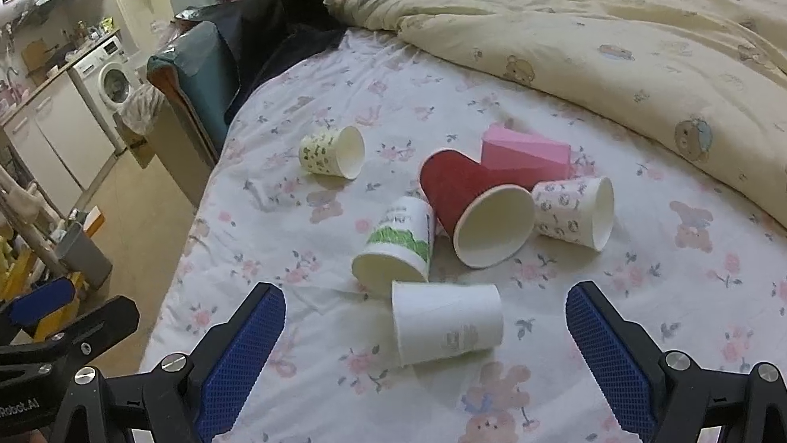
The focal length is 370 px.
Query: How far do you reckon the beige quilt at (688, 48) is from the green-printed cup at (398, 251)? Use cm. Reply in plain English.
Result: Straight-line distance, the beige quilt at (688, 48) to the green-printed cup at (398, 251): 53 cm.
Query: What is the longest measurement of the pale yellow paper cup at (329, 152)? Use cm. Use a full sentence.
Result: In real life, the pale yellow paper cup at (329, 152) is about 9 cm long.
Query: gripper aperture needed for the green-printed cup at (398, 251)? Use cm. Use a full sentence.
Result: In reality, the green-printed cup at (398, 251) is 6 cm wide.
Query: How long is the green-printed cup at (398, 251) from one end to the other? Use cm. Use a full sentence.
Result: The real-world length of the green-printed cup at (398, 251) comes to approximately 10 cm.
Query: How much is the width of the pale yellow paper cup at (329, 152)? Use cm. Use a full sentence.
Result: From the image, the width of the pale yellow paper cup at (329, 152) is estimated at 6 cm.
Query: How far does the green-printed cup at (398, 251) lie from the point of view of this shot? Use cm. Use a full sentence.
Result: In camera coordinates, the green-printed cup at (398, 251) has a depth of 30 cm.
Query: What depth does the camera see the beige quilt at (688, 48) at? Use cm. Use a full sentence.
Result: The distance from the camera to the beige quilt at (688, 48) comes out to 44 cm.
